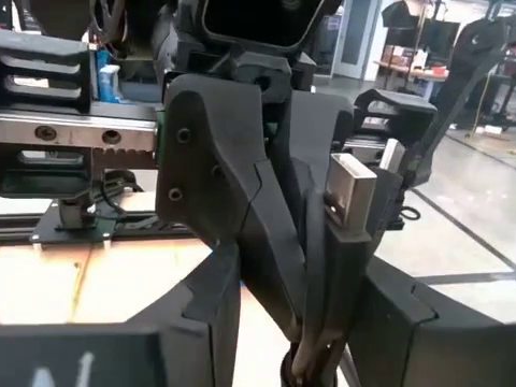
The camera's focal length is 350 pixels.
fingertips to the silver USB-A plug at <353, 192>, full move in tool frame pls
Answer: 1.2 cm to the right / 2.8 cm up / 1.9 cm back
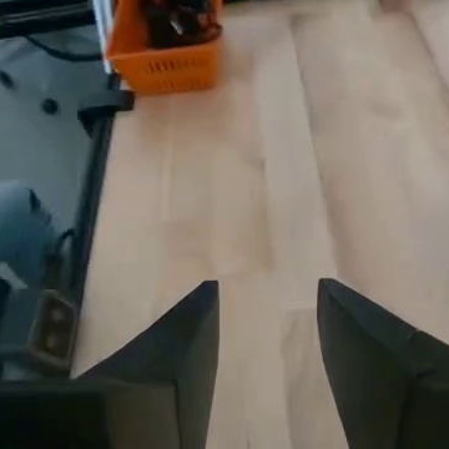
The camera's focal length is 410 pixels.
fingertips to the orange bin at <165, 45>, full move in tool frame pls
Answer: 8.0 cm to the left / 8.4 cm up / 34.6 cm forward
